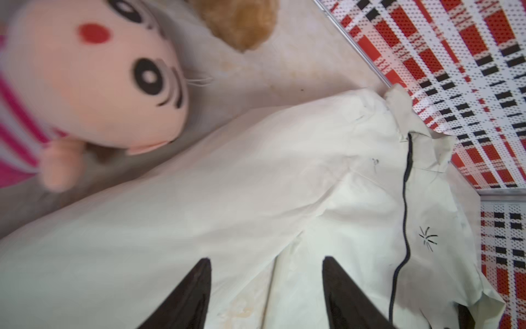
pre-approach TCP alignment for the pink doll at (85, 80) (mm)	110 left / 79 up
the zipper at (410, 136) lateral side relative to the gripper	right
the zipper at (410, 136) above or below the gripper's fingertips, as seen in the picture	above
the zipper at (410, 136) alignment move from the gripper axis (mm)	314 right / 45 down
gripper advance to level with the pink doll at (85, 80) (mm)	59
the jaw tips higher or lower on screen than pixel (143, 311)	higher
